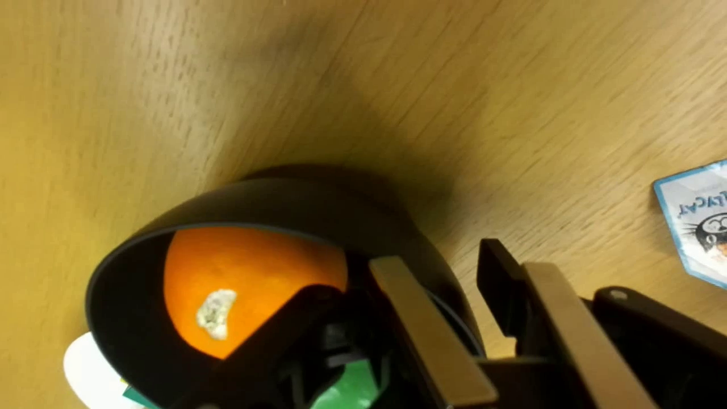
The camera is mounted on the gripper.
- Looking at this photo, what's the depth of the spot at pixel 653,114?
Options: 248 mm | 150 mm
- 150 mm
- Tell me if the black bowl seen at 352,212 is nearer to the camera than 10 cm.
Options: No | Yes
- No
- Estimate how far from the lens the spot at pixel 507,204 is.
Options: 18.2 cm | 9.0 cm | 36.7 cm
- 18.2 cm
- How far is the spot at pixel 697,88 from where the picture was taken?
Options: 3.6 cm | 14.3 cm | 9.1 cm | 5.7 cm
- 14.3 cm
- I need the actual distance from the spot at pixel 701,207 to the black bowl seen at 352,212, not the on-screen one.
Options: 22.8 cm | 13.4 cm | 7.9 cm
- 13.4 cm
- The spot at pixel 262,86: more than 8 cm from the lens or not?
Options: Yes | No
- Yes
